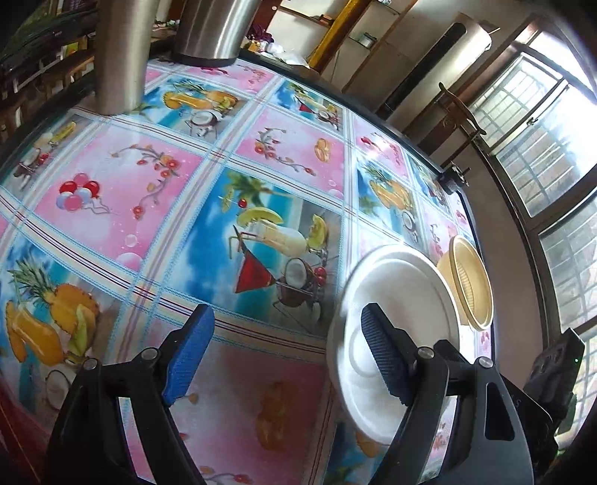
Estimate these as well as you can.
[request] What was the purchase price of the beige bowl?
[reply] The price of the beige bowl cannot be determined from the photo.
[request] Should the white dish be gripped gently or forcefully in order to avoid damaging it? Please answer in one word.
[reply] Gently
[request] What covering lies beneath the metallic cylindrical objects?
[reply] A fruit-patterned tablecloth
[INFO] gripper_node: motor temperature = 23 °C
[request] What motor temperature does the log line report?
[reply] 23 °C
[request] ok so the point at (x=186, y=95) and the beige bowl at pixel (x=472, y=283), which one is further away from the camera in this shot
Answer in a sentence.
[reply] For the point at (x=186, y=95) versus the beige bowl at pixel (x=472, y=283), the deeper object is the beige bowl at pixel (x=472, y=283).
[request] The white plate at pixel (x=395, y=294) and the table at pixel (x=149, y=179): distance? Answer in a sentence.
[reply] Taking depth into account, the white plate at pixel (x=395, y=294) and the table at pixel (x=149, y=179) are 226 mm apart.
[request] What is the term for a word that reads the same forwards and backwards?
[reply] Such a word is called a palindrome.
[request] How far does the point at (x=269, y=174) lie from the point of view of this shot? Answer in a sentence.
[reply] The distance between the lens and the point at (x=269, y=174) is 218 mm.
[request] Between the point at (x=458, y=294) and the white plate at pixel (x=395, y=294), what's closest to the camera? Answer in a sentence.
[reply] Of the two, the point at (x=458, y=294) and the white plate at pixel (x=395, y=294), the one nearest the camera is the white plate at pixel (x=395, y=294).
